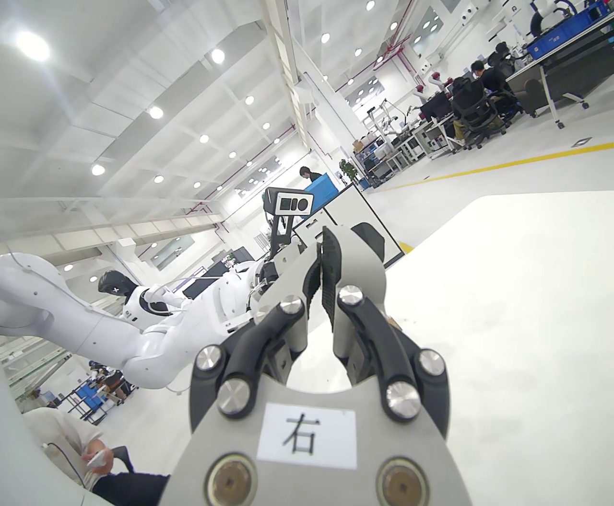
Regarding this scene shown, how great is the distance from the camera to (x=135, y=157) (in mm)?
3894

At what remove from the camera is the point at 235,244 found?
593.0cm

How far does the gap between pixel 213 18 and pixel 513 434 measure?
13.976ft

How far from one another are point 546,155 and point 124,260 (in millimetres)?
7241

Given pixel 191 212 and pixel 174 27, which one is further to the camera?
pixel 191 212

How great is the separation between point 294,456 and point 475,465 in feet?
0.781

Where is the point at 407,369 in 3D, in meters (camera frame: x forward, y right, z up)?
(0.063, 0.027, -0.037)

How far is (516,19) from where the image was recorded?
8.891 feet

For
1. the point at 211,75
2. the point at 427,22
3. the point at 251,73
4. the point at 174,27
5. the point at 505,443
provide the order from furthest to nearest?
1. the point at 427,22
2. the point at 251,73
3. the point at 211,75
4. the point at 174,27
5. the point at 505,443

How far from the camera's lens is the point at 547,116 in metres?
2.747

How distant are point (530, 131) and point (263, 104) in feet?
15.573

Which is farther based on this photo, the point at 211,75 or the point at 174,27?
the point at 211,75

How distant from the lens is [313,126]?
6081 mm

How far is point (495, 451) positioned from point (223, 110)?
533.9 centimetres

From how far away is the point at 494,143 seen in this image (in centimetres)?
332.8

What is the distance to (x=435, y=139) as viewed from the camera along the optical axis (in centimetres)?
465.0

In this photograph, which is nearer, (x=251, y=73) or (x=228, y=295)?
(x=228, y=295)

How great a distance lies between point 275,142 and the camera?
6.165 meters

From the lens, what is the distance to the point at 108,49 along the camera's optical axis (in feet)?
7.624

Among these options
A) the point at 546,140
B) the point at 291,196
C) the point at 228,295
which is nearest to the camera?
the point at 291,196

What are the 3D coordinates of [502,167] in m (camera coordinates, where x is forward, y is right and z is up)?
(2.465, 2.092, 0.780)

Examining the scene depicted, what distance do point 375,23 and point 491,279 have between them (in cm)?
637.3

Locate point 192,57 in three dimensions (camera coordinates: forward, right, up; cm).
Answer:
(305.7, -168.1, 254.6)
